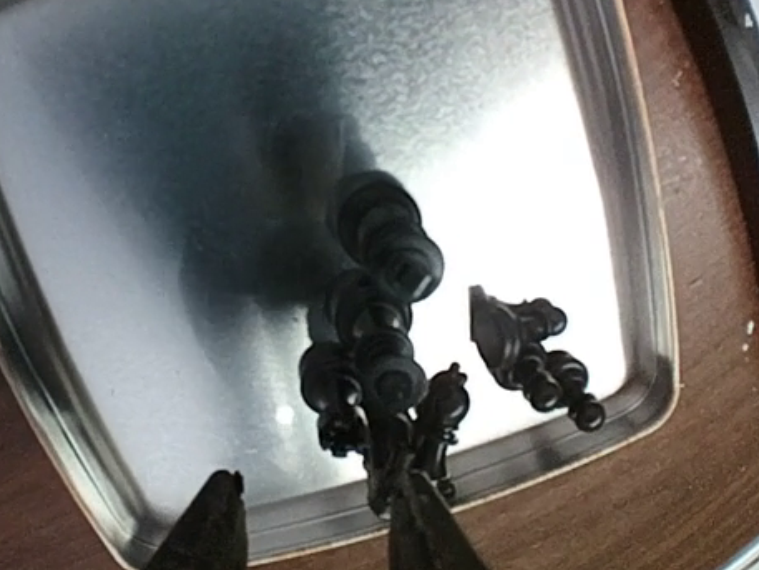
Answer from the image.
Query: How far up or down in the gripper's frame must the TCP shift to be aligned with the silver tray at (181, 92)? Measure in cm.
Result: 6.0 cm up
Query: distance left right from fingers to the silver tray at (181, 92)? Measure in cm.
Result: 3.1 cm to the left
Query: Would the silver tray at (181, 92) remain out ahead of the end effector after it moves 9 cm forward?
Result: no
